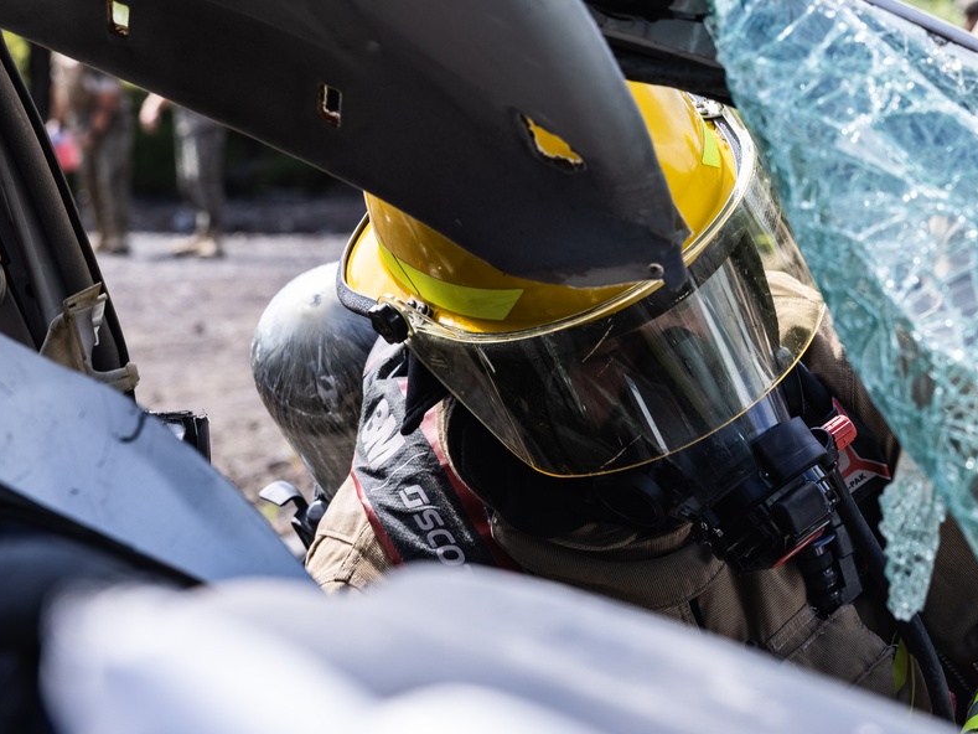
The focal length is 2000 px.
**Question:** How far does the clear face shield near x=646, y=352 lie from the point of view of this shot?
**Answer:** Close to 1.33 m.

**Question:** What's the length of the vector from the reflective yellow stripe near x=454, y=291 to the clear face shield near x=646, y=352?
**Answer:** About 0.14 m.

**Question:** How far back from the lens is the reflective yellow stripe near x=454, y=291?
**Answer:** 1.37 m, roughly.

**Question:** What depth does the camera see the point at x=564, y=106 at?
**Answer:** That's 1.10 m.

